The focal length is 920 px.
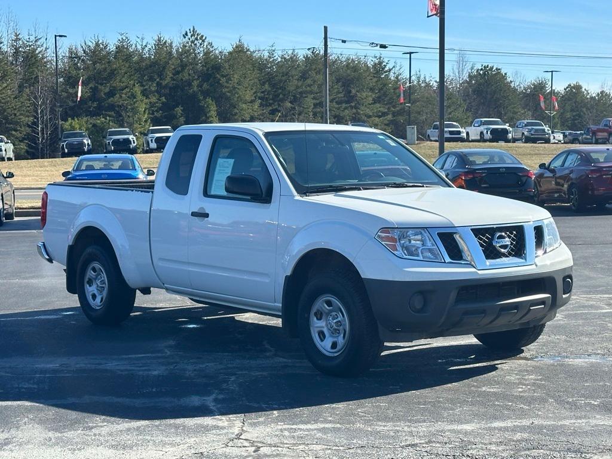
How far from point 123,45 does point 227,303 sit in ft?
247

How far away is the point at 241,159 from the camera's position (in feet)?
25.7

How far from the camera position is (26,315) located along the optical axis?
979 centimetres

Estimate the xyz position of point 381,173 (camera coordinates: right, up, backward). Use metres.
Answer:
(0.64, 0.48, -7.84)

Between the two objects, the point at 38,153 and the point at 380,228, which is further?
the point at 38,153

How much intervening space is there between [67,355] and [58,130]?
210 ft

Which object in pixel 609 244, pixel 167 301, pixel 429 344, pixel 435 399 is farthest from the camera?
pixel 609 244

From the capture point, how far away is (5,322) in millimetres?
9375

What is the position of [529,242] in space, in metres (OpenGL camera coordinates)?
(1.62, -0.09, -6.68)

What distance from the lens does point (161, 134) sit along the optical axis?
61.8m

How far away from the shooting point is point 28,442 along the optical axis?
5.35 m

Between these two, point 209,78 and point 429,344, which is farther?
point 209,78

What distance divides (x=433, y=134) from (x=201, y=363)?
69.3 metres

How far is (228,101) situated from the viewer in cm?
7938

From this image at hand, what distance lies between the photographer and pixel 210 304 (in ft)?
26.9

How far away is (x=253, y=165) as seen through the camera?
770 centimetres

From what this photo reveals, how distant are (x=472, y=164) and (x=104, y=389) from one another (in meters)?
15.9

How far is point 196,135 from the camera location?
27.3ft

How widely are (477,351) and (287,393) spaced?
209cm

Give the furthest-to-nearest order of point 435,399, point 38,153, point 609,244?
point 38,153 > point 609,244 > point 435,399

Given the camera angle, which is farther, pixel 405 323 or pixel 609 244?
pixel 609 244

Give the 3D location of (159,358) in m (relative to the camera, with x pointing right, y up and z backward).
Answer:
(-1.21, -1.07, -7.64)

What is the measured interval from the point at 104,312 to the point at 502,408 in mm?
4506
